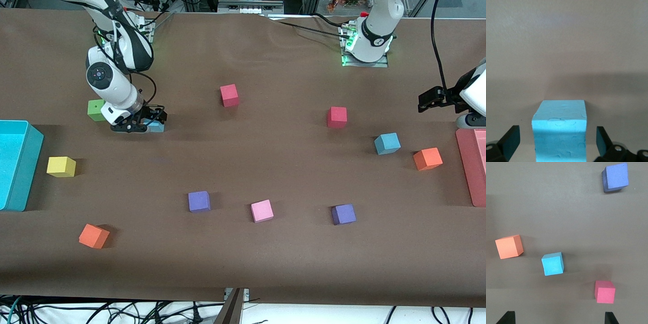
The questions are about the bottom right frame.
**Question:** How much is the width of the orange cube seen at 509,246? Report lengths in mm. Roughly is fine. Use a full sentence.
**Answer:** In reality, the orange cube seen at 509,246 is 77 mm wide.

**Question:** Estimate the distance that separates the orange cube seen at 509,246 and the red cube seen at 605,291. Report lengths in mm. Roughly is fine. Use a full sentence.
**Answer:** The real-world distance between the orange cube seen at 509,246 and the red cube seen at 605,291 is approximately 348 mm.

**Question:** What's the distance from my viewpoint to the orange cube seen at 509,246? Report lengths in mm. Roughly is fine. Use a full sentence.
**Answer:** Relative to the camera, the orange cube seen at 509,246 sits at a depth of 473 mm.

